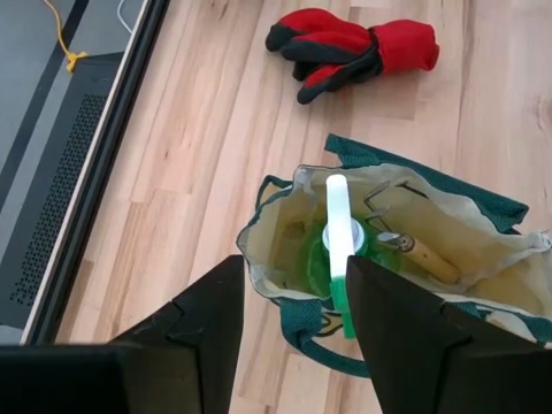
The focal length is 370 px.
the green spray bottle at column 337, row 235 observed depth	20.7 centimetres
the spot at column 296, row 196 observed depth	25.5 centimetres
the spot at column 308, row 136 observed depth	42.6 centimetres
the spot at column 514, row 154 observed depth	39.1 centimetres
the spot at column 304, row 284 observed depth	26.4 centimetres
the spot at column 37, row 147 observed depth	144.2 centimetres
